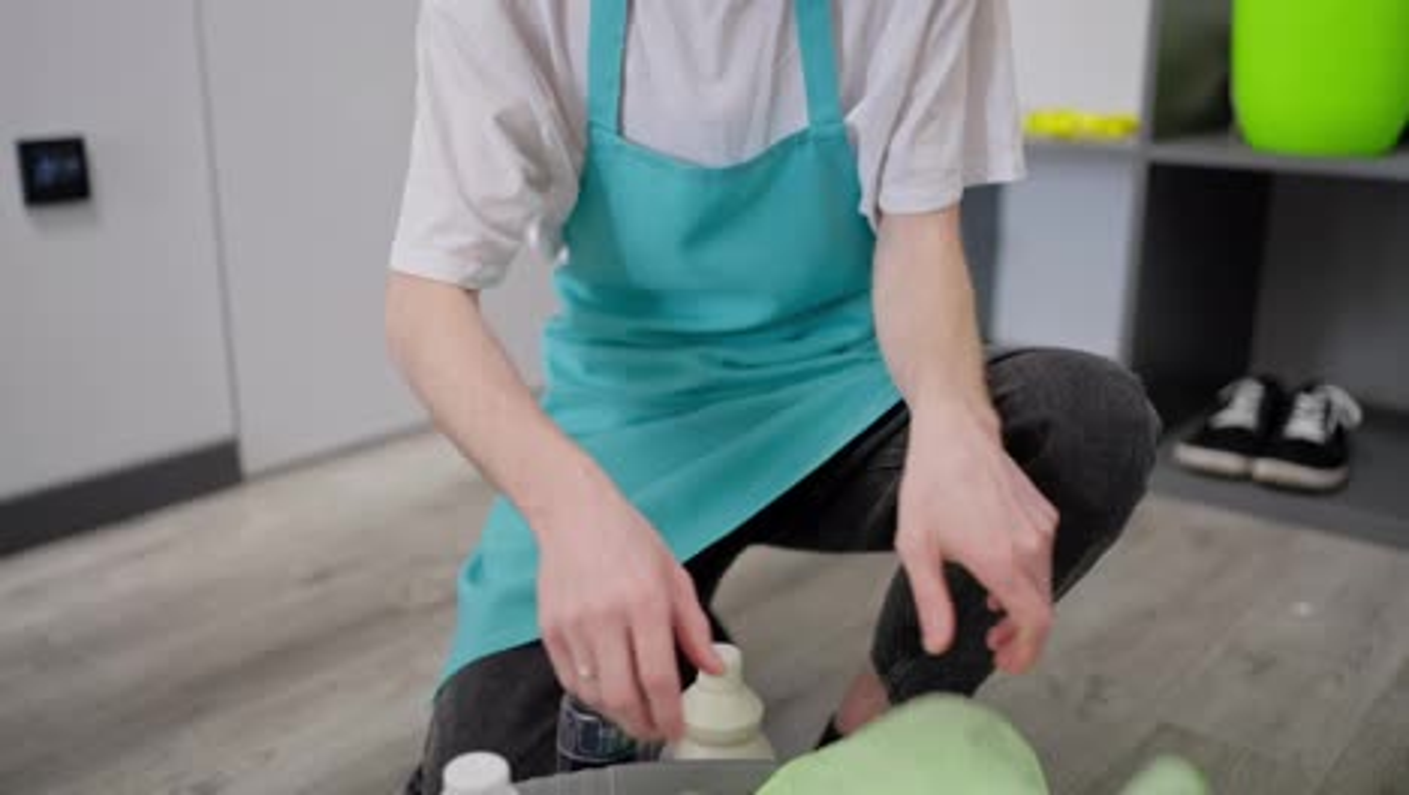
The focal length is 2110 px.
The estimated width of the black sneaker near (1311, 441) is 0.3ft.
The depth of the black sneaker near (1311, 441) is 8.7ft.
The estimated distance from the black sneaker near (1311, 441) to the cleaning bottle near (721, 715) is 4.1ft.
